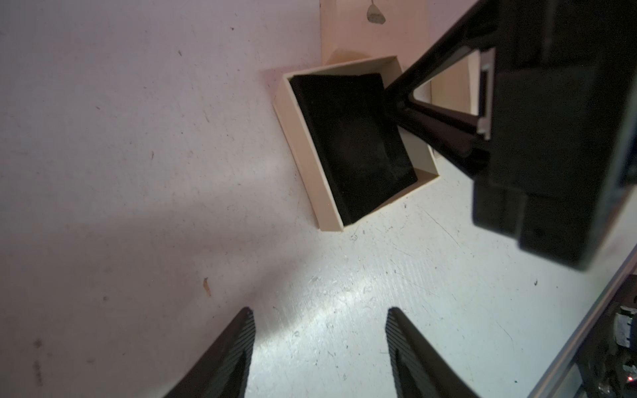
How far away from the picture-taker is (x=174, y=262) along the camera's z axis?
0.12m

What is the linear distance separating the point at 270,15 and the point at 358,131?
9.6 centimetres

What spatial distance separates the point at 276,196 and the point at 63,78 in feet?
0.38

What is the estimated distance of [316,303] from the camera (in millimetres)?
143

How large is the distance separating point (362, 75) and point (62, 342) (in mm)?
205

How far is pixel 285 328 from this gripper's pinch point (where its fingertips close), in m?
0.05

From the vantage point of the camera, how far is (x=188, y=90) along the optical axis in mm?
127

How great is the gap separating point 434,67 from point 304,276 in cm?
13.2

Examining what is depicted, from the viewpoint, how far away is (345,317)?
15.0 centimetres

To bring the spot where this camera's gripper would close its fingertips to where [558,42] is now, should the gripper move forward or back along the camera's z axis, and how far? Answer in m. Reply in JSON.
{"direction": "back", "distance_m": 0.032}

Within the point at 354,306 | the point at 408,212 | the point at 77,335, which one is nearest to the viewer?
the point at 77,335

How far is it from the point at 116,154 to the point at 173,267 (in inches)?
2.37

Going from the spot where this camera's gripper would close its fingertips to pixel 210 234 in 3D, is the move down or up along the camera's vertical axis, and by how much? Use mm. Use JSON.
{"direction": "up", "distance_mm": 30}

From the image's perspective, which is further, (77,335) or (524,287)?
(524,287)

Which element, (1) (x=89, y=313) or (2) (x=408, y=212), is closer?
(1) (x=89, y=313)

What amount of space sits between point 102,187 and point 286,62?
0.12m

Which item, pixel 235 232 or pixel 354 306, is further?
pixel 354 306

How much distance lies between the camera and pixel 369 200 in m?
0.14

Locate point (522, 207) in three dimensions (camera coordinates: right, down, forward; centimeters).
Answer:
(6.4, 0.3, 7.0)

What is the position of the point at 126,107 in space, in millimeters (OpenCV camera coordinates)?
(-100, -43, 115)

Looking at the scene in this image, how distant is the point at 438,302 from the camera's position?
0.18m

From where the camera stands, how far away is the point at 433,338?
17.6cm

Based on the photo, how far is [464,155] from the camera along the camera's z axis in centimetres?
10.7

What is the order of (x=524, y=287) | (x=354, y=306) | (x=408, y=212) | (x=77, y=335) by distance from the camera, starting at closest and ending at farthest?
(x=77, y=335)
(x=354, y=306)
(x=408, y=212)
(x=524, y=287)

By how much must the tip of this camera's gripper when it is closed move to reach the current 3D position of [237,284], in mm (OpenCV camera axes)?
(-47, -3, 31)

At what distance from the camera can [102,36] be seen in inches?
4.51

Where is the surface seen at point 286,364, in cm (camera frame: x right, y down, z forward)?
(-1.9, 9.4, 13.2)
